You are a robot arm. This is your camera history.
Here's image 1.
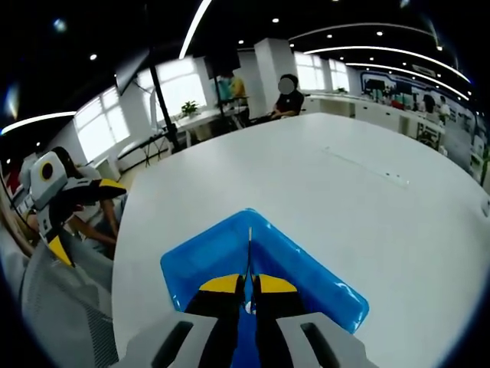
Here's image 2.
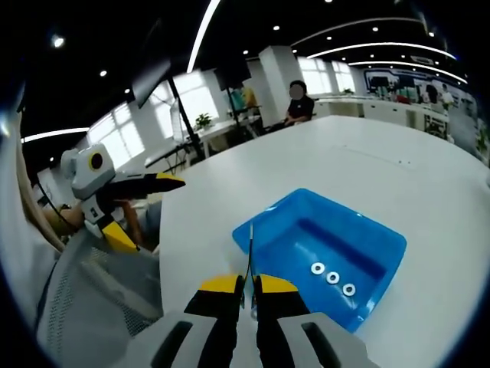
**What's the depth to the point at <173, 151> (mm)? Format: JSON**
{"value_mm": 774}

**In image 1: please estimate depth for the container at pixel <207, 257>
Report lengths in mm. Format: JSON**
{"value_mm": 181}

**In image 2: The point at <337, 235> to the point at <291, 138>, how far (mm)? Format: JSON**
{"value_mm": 554}

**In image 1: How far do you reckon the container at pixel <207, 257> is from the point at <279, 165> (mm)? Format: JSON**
{"value_mm": 273}

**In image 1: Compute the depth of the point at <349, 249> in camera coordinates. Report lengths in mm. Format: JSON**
{"value_mm": 170}

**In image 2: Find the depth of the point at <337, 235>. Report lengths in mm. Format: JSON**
{"value_mm": 184}

